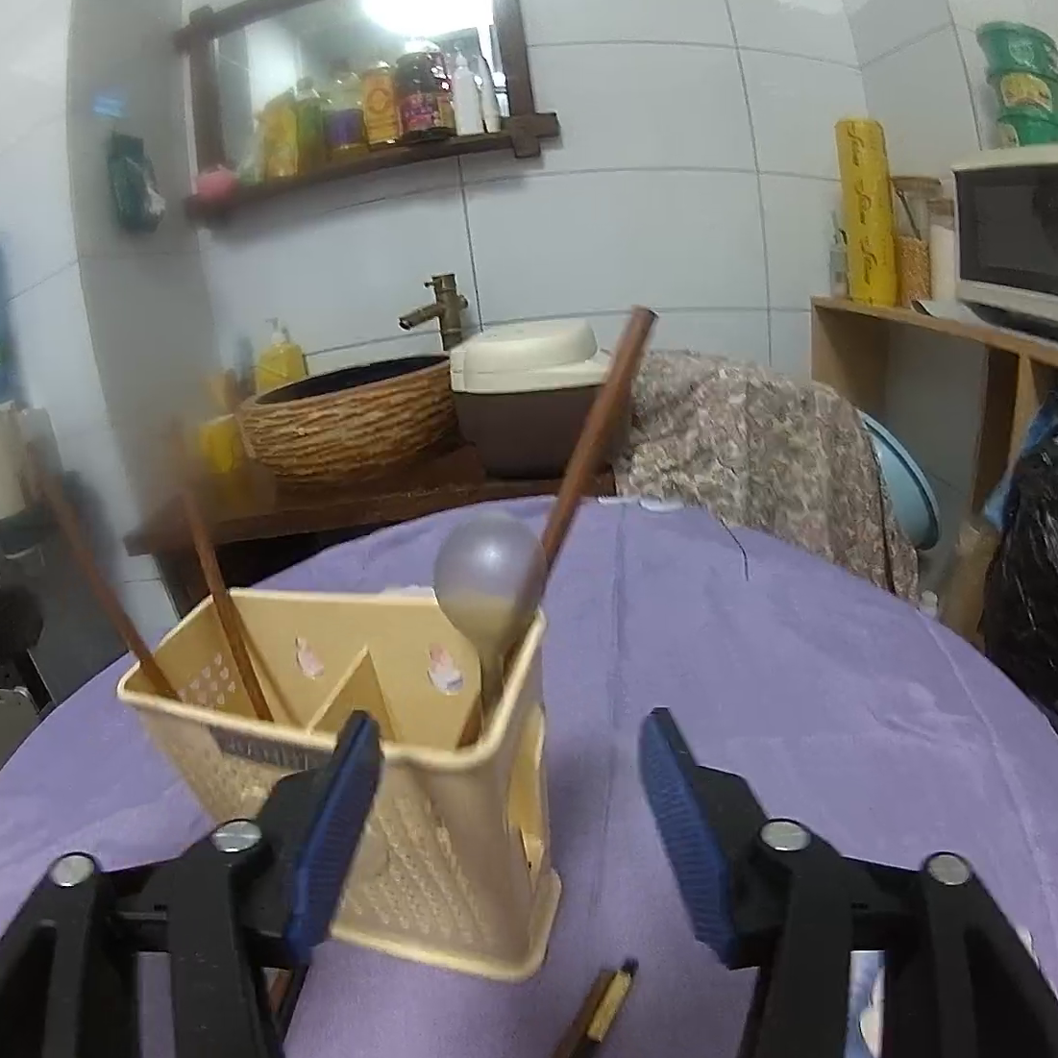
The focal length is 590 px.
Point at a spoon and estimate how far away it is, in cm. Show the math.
Location: (489, 569)
Edge pixels: (436, 593), (525, 630)
Size in pixels = sqrt((525 - 436)**2 + (630 - 593)**2) = 96 px
Physical size ~ 2.9 cm
Depth = focal length * physical size / size in pixels = 590 * 2.9 / 96 = 17.8 cm
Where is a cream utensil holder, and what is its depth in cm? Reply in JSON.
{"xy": [452, 881], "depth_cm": 17.1}
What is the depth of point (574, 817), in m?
0.286
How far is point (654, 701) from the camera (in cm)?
35.4
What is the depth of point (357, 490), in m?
0.819
